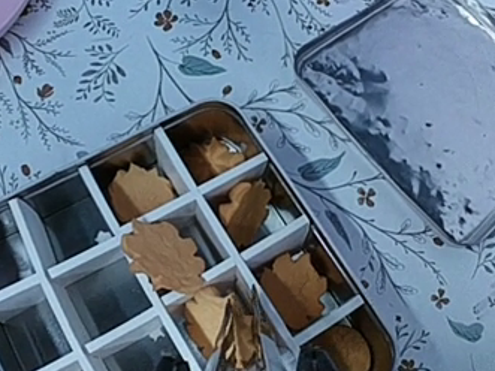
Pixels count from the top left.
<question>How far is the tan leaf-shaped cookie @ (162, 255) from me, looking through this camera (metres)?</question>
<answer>Roughly 0.240m</answer>
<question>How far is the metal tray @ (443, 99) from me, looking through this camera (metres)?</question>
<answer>Roughly 0.360m</answer>
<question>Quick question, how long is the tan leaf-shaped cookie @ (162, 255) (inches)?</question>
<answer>Roughly 1.7in</answer>
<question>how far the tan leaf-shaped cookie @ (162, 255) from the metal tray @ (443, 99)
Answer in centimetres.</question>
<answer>Roughly 23.8cm</answer>
